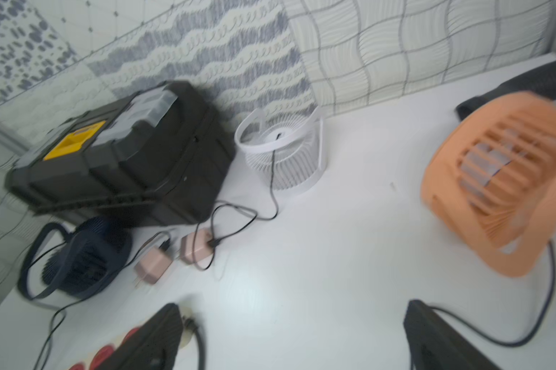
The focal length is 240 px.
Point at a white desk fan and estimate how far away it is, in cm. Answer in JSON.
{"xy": [290, 134], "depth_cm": 34.8}
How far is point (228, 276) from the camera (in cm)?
35.7
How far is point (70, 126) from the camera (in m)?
0.52
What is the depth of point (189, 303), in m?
0.35
